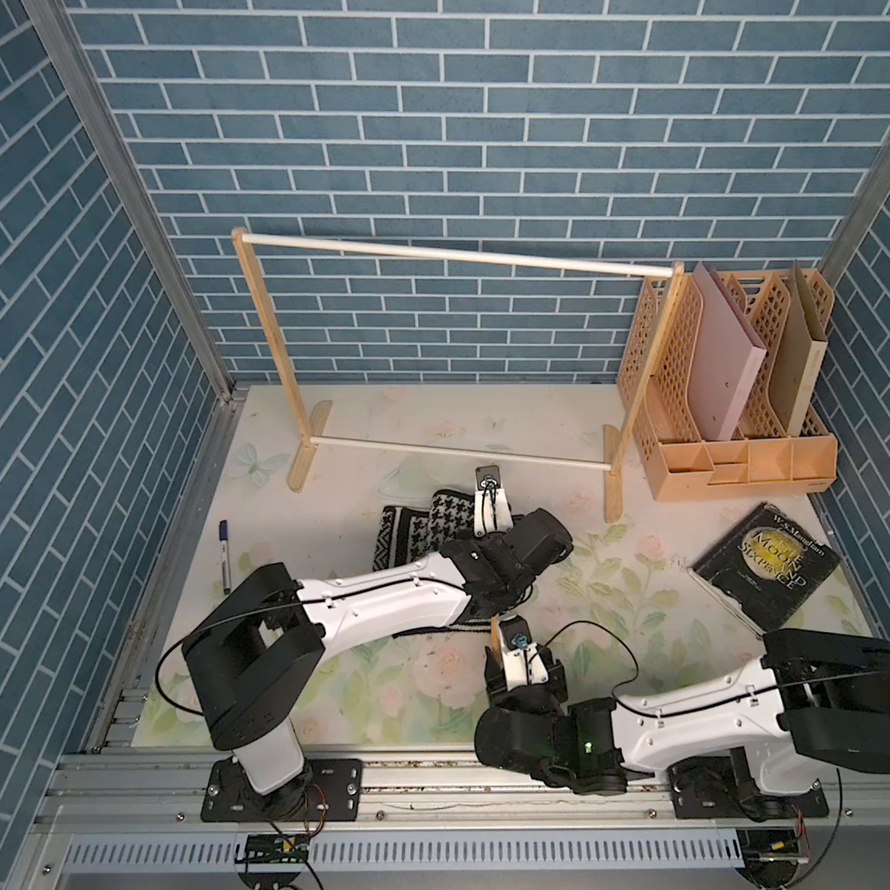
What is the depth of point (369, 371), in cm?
125.2
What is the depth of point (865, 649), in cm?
47.2
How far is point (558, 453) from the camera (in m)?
1.142
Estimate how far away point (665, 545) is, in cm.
99.6
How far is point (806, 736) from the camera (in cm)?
42.9
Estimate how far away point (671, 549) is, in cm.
98.8
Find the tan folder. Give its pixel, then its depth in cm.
(803, 344), 90.1 cm
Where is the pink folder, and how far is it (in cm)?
(729, 354), 89.0 cm
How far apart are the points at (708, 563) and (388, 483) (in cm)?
57.8
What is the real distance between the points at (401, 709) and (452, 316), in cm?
70.3
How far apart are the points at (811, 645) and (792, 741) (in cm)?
7.5
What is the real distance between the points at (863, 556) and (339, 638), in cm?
93.3
